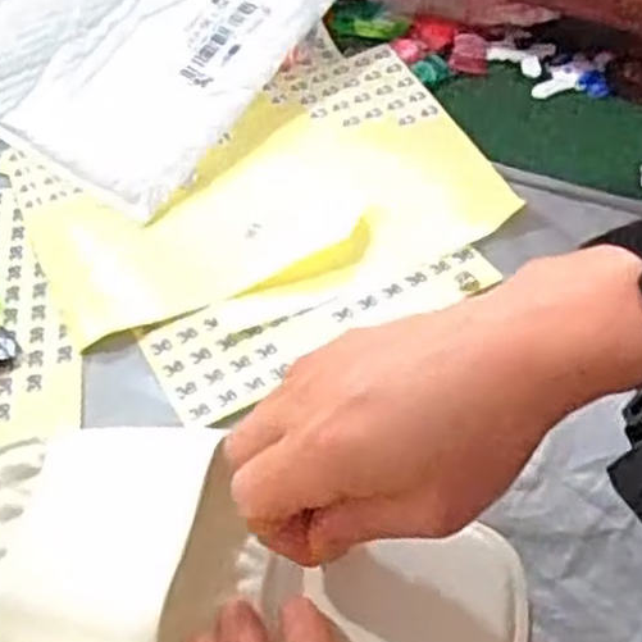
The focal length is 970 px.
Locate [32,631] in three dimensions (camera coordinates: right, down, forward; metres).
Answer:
(-0.103, 0.111, 0.350)

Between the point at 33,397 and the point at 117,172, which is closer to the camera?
the point at 33,397

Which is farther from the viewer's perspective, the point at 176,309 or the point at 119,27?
the point at 119,27

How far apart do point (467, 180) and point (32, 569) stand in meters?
0.290

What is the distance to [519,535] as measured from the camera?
402mm

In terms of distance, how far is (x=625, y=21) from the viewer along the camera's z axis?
0.509 metres

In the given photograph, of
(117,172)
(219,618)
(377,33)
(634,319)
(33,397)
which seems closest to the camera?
(634,319)

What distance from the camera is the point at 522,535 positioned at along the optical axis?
402mm

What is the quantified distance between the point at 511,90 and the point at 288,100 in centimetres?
13.0

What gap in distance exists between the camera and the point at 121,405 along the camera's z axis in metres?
0.440

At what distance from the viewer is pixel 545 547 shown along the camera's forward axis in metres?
0.399

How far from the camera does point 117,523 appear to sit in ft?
1.253

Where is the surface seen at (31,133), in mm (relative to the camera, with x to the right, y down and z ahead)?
(-168, -109, 544)

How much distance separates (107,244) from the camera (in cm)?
49.8

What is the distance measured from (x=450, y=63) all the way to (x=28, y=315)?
29.3cm

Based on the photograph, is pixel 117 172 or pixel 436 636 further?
pixel 117 172

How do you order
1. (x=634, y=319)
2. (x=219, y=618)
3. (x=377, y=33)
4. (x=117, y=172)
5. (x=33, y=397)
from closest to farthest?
(x=634, y=319)
(x=219, y=618)
(x=33, y=397)
(x=117, y=172)
(x=377, y=33)

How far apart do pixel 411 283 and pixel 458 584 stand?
0.505ft

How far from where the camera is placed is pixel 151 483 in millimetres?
390

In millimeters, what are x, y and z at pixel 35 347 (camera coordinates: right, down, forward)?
(-139, 13, 462)

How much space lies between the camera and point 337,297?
18.80 inches

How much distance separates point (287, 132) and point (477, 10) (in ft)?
0.496

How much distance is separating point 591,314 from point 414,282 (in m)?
0.162
